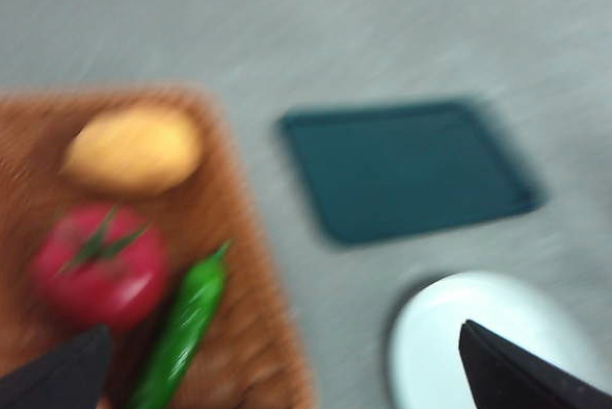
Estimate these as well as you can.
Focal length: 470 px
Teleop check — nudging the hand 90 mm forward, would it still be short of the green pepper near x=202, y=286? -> Yep
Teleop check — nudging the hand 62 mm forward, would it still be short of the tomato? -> Yep
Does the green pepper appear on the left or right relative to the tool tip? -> Left
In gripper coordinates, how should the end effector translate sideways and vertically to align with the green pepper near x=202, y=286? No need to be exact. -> Left by 62 mm and down by 90 mm
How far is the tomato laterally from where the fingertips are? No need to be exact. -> Left by 108 mm
